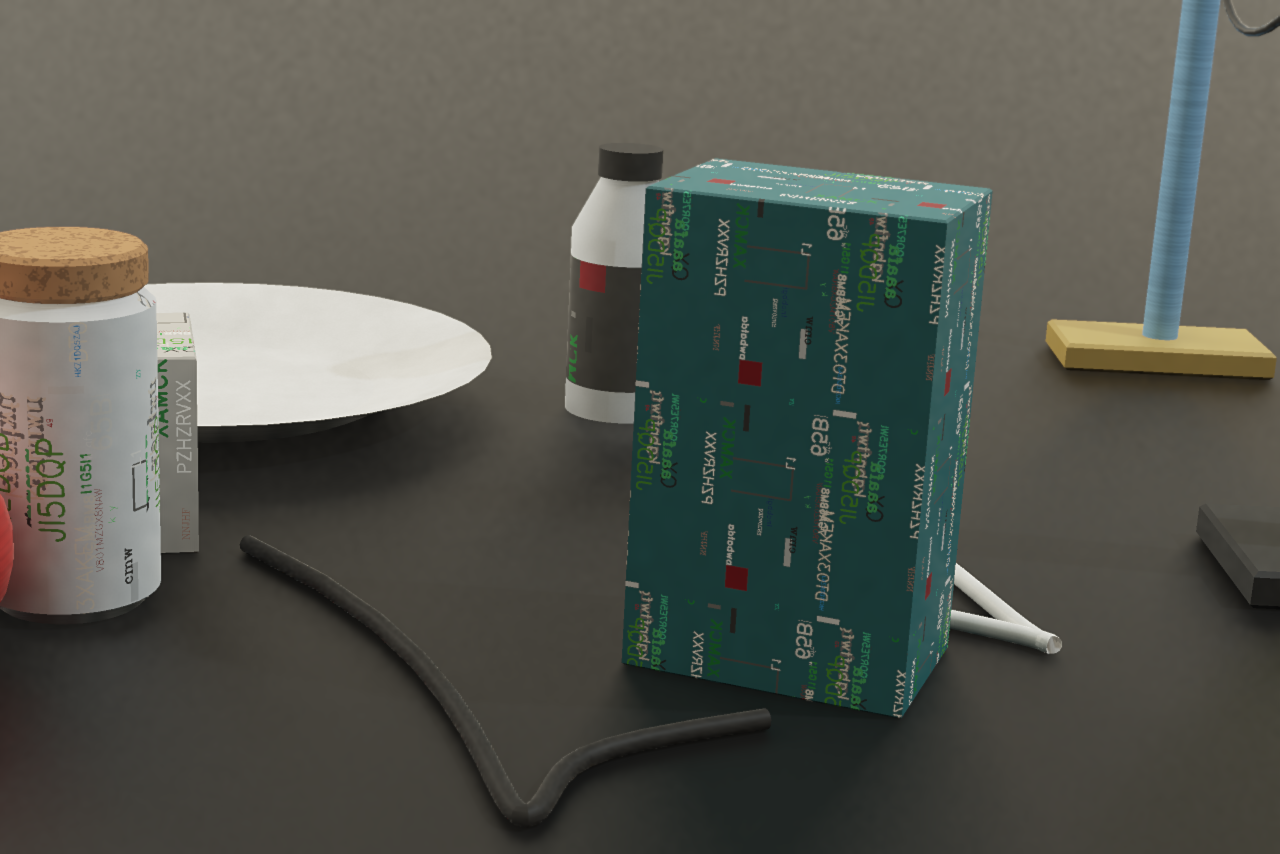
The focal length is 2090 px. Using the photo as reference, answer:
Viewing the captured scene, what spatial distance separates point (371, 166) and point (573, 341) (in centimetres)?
68.0

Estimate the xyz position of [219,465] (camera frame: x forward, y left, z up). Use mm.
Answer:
(893, 180, -16)

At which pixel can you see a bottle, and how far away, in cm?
(608, 285), 96.5 cm

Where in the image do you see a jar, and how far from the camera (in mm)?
(78, 423), 692 mm

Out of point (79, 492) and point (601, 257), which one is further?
point (601, 257)

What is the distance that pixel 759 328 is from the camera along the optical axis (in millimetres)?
659

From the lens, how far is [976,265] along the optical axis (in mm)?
682

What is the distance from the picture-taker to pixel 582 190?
156.7cm

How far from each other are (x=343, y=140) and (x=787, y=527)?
113.5 cm

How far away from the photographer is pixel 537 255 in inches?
52.59

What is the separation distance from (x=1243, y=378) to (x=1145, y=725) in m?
0.48

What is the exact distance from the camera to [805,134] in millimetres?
1896

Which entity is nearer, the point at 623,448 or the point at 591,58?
the point at 623,448

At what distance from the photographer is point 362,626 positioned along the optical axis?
72.9cm

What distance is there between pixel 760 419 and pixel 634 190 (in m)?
0.32

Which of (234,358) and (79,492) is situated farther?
(234,358)

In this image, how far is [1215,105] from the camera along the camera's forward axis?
88.47 inches

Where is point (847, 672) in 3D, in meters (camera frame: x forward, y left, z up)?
(0.678, -0.067, -0.080)

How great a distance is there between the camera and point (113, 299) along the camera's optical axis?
693mm
